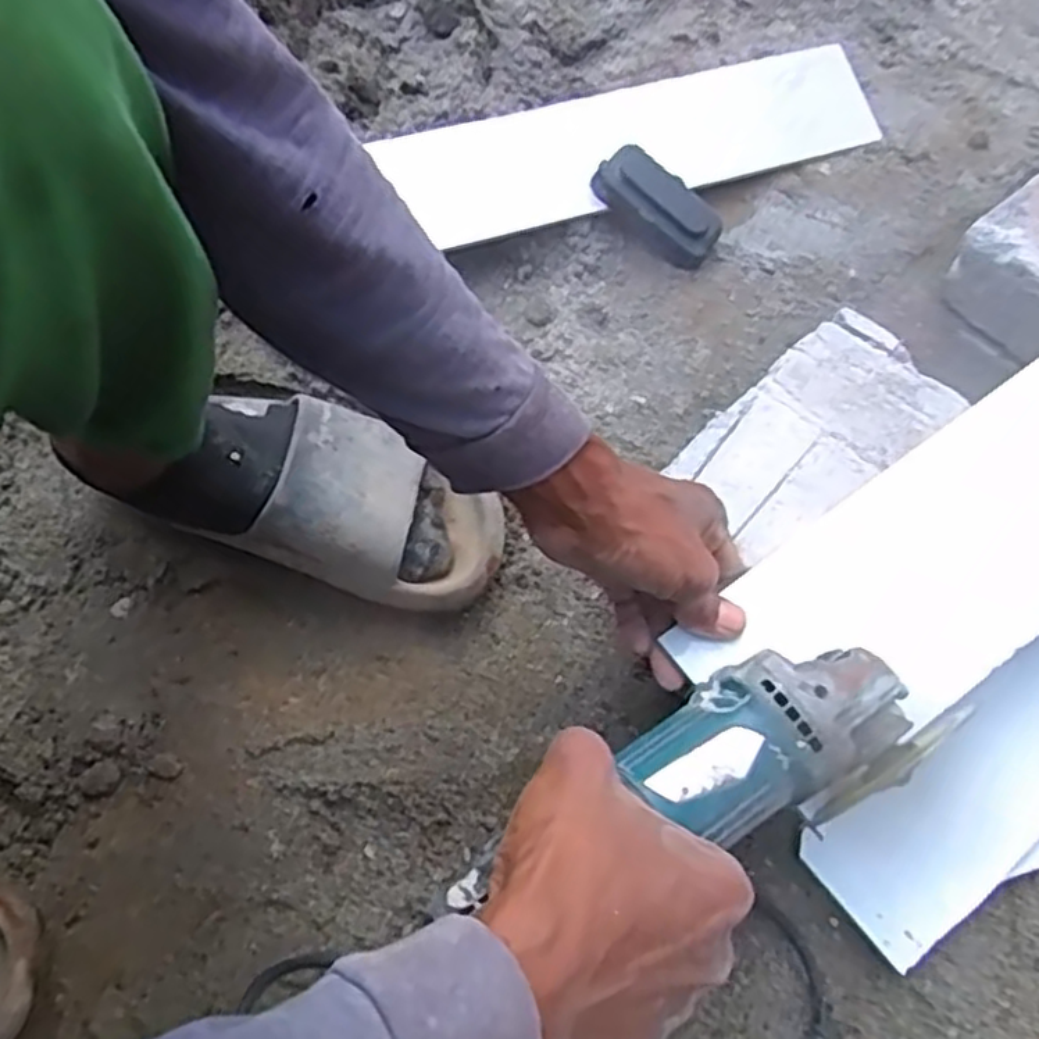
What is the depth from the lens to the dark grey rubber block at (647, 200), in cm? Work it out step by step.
Edges: (603, 160), (708, 256)
Physical span parallel to the image plane: about 11.3 cm
Apparent span = sqrt((708 - 603)^2 + (256 - 160)^2) = 142 px
Focal length: about 890 px
Depth = focal length * physical span / apparent span = 890 * 11.3 / 142 = 70.8 cm
